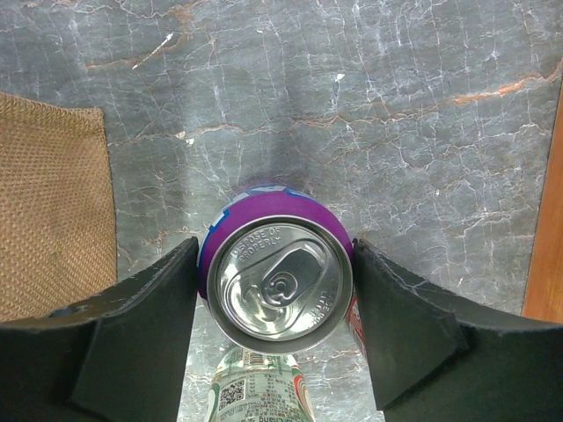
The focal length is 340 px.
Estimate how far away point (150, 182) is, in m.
0.224
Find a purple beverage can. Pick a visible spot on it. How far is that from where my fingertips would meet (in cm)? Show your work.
Where the fingertips would meet: at (277, 251), depth ~ 14.9 cm
Purple beverage can: at (274, 261), depth ~ 12.6 cm
Forward = object depth - fingertip depth = 12.6 - 14.9 = -2.3 cm
Right of the fingertips ~ -0.1 cm
Down from the fingertips ~ 0.1 cm
Straight-line distance = sqrt(forward**2 + right**2 + down**2) = sqrt((-2.3)**2 + (-0.1)**2 + 0.1**2) = 2.3 cm
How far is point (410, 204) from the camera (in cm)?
24.4
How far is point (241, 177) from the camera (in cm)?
22.9
